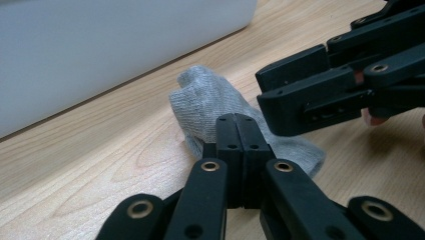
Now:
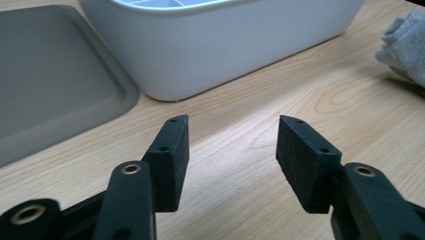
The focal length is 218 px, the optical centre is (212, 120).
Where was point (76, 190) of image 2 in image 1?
out of view
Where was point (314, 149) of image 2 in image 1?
on the gripper
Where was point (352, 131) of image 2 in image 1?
hidden
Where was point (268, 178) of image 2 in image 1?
out of view
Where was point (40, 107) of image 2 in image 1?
out of view
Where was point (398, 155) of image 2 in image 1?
hidden
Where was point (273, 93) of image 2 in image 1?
[126, 119]
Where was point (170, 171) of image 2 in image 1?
on the gripper
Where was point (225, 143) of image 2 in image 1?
[16, 213]
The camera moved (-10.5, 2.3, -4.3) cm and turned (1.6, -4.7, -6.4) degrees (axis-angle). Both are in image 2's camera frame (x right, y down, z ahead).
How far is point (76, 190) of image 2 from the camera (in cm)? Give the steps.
In image 1: out of view, so can't triangulate
Depth by eye ≈ 13.0 cm
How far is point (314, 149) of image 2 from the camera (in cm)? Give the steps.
In image 1: it moves with the camera, so can't triangulate
Depth by eye ≈ 7.2 cm
